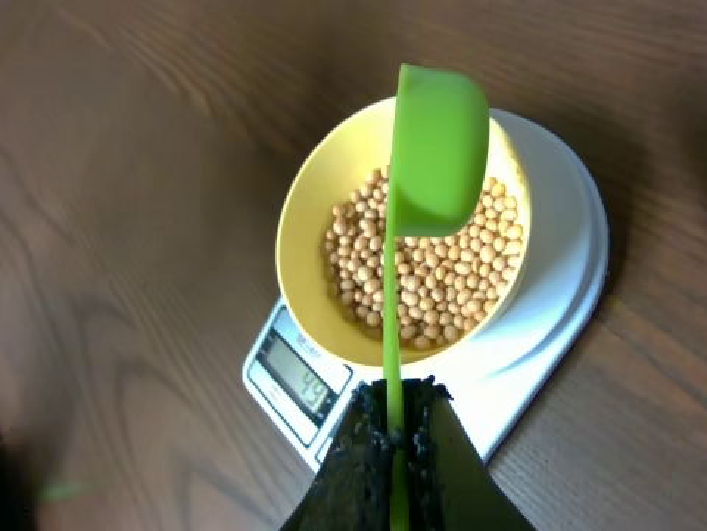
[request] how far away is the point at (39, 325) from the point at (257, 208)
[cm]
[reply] 29.4 cm.
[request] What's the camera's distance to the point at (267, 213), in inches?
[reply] 14.2 in.
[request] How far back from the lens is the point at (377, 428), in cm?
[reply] 8.0 cm.
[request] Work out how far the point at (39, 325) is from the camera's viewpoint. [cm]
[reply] 49.9 cm.
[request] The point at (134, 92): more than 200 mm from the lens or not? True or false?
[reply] True.
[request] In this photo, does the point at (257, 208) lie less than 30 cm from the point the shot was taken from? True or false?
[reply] False.
